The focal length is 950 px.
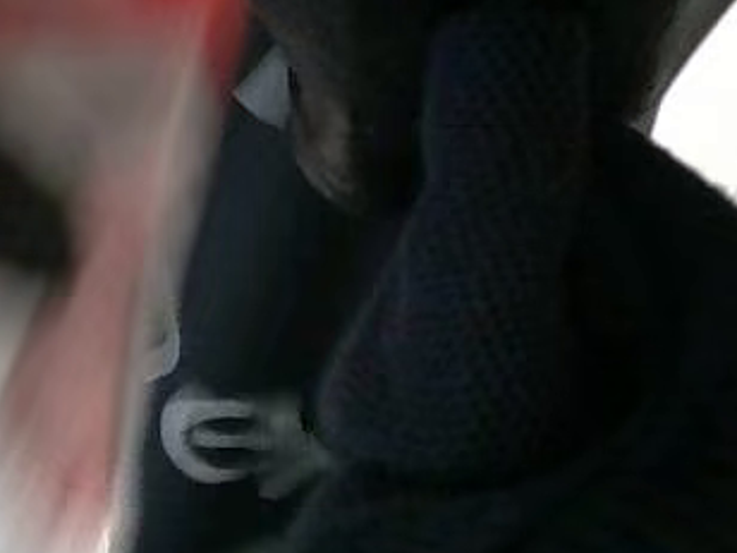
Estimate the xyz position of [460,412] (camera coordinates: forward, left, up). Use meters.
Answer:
(0.056, -0.005, -0.008)

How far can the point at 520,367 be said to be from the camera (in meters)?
0.055

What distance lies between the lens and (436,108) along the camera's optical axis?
2.32 inches

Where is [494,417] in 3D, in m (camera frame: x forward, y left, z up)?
(0.056, -0.007, -0.008)

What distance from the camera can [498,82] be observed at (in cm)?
5.8

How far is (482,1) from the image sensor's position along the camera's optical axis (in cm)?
6.0

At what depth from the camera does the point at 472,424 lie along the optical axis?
0.056 m

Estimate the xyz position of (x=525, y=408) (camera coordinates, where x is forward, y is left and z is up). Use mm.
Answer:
(55, -9, -8)

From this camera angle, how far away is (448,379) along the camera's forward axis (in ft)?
0.183

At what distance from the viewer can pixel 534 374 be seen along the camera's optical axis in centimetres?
5.5

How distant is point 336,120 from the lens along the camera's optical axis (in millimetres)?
72

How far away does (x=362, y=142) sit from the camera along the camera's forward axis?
7.3 centimetres
